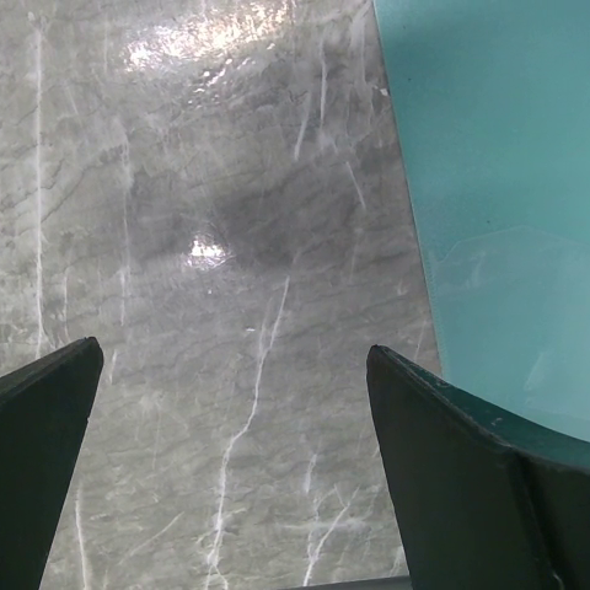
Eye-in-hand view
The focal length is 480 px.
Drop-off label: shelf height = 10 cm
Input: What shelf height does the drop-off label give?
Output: The label gives a shelf height of 10 cm.
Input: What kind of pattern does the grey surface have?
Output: It has a marble-like pattern with thin, pale veins running through it.
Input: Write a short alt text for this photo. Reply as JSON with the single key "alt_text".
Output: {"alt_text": "Wrist camera view of two dark gripper fingers above a shiny grey marbled surface, with a flat teal area at the right."}
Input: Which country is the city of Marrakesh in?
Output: Morocco
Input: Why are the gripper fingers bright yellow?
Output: They aren't yellow; they're dark, nearly black.
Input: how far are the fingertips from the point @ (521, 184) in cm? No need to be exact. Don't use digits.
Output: Thirteen centimetres
